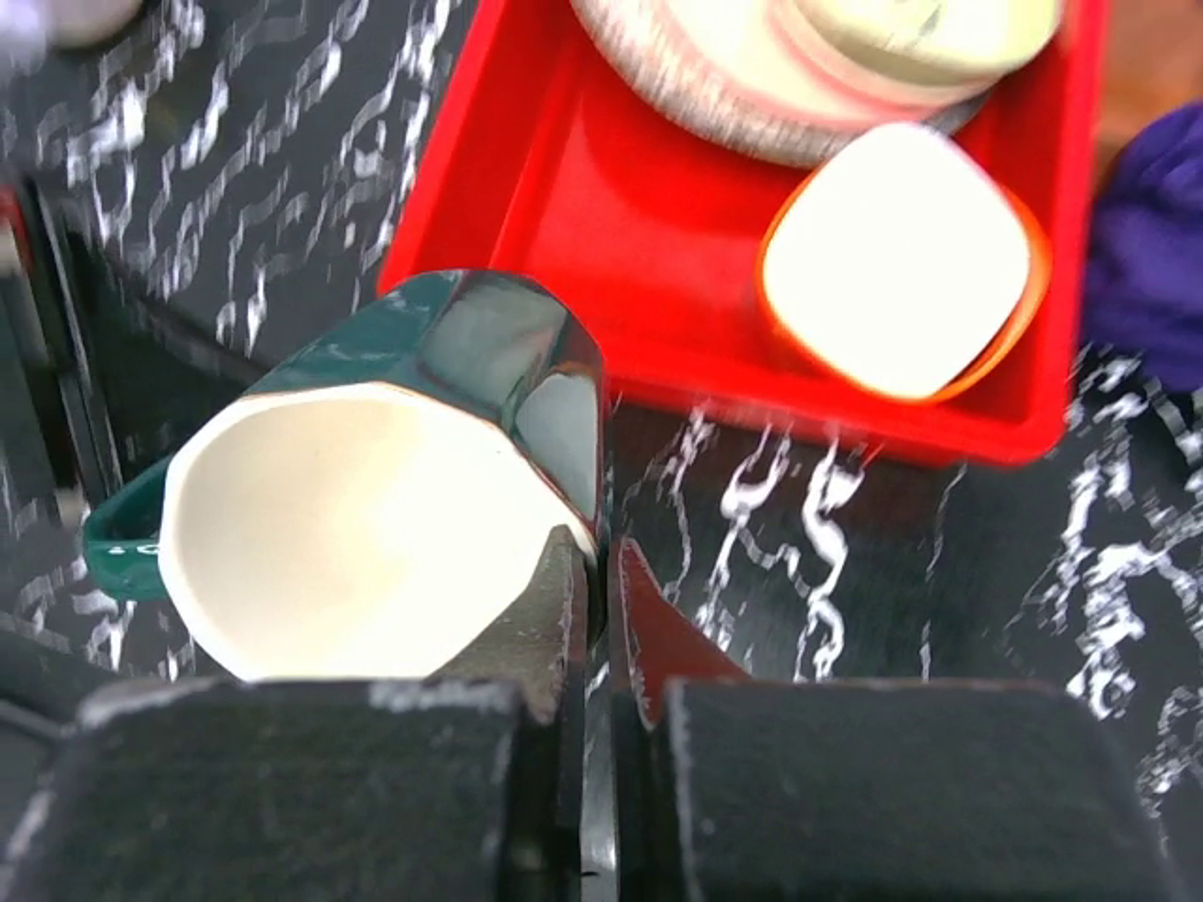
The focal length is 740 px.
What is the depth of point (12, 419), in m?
0.21
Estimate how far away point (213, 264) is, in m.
0.42
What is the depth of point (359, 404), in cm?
12.9
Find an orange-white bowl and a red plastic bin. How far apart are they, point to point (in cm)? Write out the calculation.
Orange-white bowl: pixel (901, 256), depth ≈ 31.2 cm
Red plastic bin: pixel (621, 226), depth ≈ 40.8 cm
Offset in the image plane ≈ 12.5 cm
Depth offset = 40.8 - 31.2 = 9.6 cm
Total distance = sqrt(offset in the image plane^2 + depth offset^2) = sqrt(12.5^2 + 9.6^2) = 15.8 cm
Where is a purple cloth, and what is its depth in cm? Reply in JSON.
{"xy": [1147, 247], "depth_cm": 33.5}
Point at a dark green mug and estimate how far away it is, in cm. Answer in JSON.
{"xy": [386, 517], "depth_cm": 15.1}
